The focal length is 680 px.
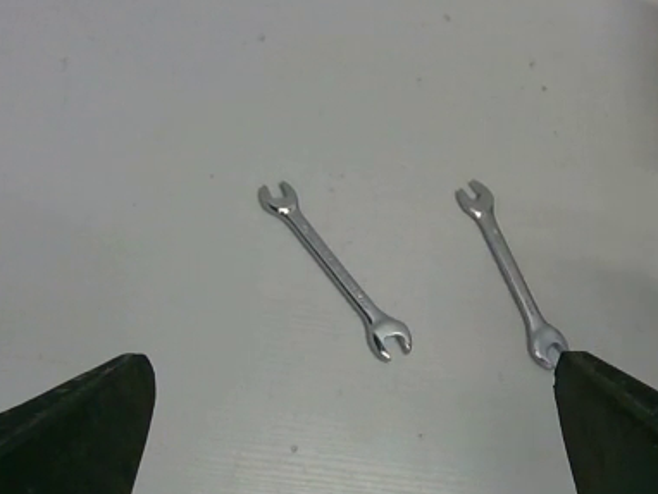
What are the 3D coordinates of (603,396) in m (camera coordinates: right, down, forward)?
(0.049, 0.027, 0.115)

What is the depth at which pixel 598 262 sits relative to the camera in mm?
509

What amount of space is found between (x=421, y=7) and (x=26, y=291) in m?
0.363

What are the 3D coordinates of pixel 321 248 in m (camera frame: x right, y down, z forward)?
(-0.004, 0.002, 0.429)

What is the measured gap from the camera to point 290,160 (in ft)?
1.475

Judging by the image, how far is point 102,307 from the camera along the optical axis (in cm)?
37.4

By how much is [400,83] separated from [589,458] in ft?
1.368

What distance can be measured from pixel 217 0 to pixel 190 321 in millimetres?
230

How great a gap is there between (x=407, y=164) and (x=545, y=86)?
16.5cm

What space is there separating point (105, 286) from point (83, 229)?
0.117ft

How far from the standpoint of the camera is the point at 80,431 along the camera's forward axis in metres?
0.115

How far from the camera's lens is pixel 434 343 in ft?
1.424

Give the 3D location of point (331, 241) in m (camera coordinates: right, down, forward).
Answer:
(0.002, -0.003, 0.436)

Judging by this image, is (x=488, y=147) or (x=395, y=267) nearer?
(x=395, y=267)

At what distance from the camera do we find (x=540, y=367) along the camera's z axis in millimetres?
454

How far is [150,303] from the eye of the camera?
1.256ft

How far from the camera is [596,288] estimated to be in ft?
1.635

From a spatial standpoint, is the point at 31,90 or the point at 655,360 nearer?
the point at 31,90

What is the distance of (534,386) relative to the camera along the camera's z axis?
44.6cm

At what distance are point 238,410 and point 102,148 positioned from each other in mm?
173

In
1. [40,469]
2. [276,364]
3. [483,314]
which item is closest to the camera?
[40,469]

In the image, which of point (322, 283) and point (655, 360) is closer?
point (322, 283)

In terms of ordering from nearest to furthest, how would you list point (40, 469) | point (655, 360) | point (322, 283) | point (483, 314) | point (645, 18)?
point (40, 469) → point (322, 283) → point (483, 314) → point (655, 360) → point (645, 18)
